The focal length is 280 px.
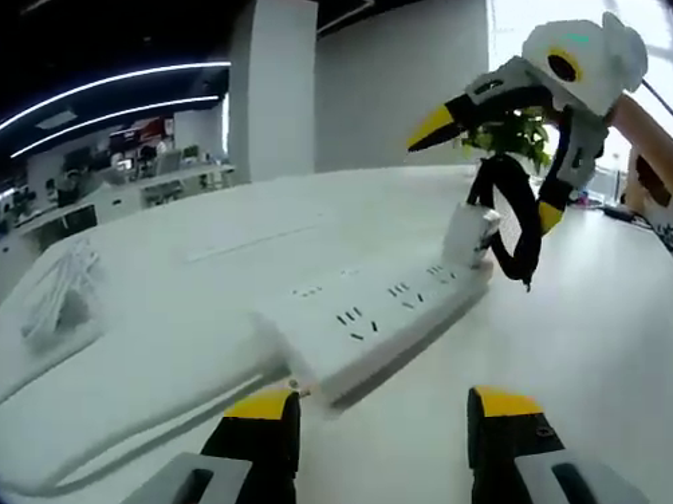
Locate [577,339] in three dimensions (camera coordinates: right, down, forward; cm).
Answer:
(18.5, 6.9, 15.4)

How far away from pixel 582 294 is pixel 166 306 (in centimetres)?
41.8

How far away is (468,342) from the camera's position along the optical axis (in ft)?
0.577

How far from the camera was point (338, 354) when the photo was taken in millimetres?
141

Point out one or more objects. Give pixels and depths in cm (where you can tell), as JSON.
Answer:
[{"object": "looped black cable", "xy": [514, 212]}, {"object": "white desk", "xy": [578, 353], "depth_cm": 14.2}, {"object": "white power strip", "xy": [370, 312], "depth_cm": 16.9}, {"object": "white charger", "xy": [468, 235], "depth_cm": 21.5}]

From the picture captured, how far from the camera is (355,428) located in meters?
0.124

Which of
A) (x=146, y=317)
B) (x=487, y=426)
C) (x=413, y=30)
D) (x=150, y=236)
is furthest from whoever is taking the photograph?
(x=413, y=30)

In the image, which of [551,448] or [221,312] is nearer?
[551,448]

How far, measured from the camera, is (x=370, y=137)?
2.877 m

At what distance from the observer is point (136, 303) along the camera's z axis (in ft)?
0.777

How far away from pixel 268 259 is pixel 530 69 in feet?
1.062

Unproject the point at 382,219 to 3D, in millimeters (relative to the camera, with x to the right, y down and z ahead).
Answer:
(75, -54, 457)

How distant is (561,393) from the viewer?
0.116 meters

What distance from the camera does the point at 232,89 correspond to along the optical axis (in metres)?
2.667

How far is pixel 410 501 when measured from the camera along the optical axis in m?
0.082

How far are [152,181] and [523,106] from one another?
259.3 centimetres

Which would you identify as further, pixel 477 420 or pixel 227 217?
pixel 227 217

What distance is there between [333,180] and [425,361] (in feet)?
2.512
